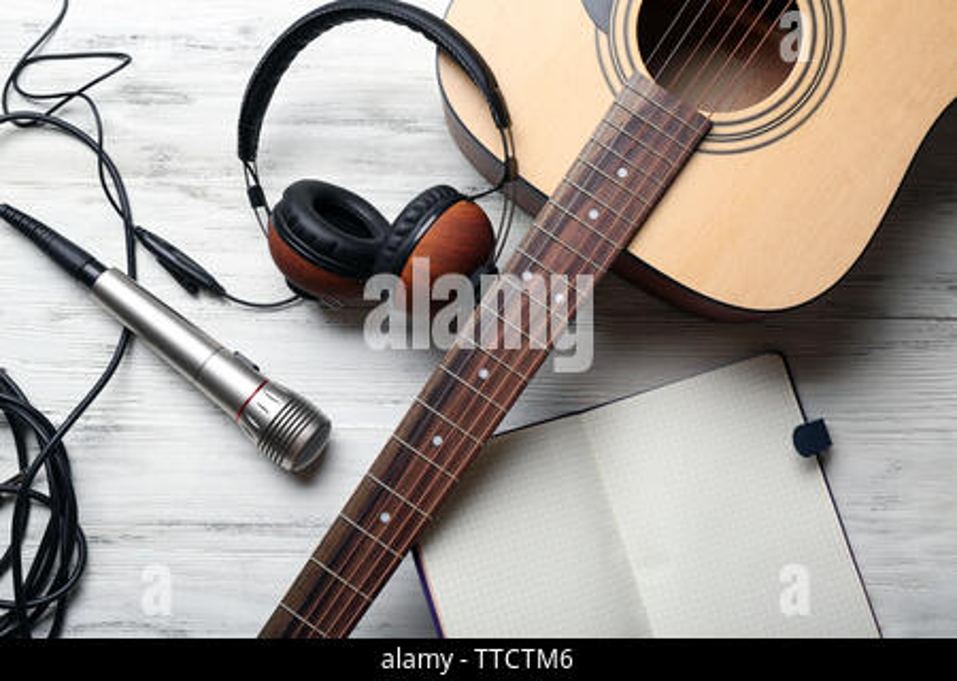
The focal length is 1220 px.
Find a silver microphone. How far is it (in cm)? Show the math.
Pixel: (220, 375)
Edges: (98, 277), (320, 454)
Size in the image = sqrt((320 - 98)**2 + (454 - 277)**2) = 284 px
Physical size ~ 18.0 cm
Distance = focal length * physical size / size in the image = 1220 * 18.0 / 284 = 77.3 cm
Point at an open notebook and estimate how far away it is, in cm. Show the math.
Pixel: (651, 522)
Edges: (417, 552), (830, 505)
Size in the image = sqrt((830 - 417)**2 + (552 - 505)**2) = 416 px
Physical size ~ 26.0 cm
Distance = focal length * physical size / size in the image = 1220 * 26.0 / 416 = 76.2 cm
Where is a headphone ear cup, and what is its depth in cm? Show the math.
Pixel: (326, 239)
Edges: (283, 198), (371, 275)
Size in the image = sqrt((371 - 283)**2 + (275 - 198)**2) = 117 px
Physical size ~ 7.0 cm
Distance = focal length * physical size / size in the image = 1220 * 7.0 / 117 = 73.0 cm
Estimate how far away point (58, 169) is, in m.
0.838
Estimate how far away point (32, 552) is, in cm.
80.5
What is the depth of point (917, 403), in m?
0.816
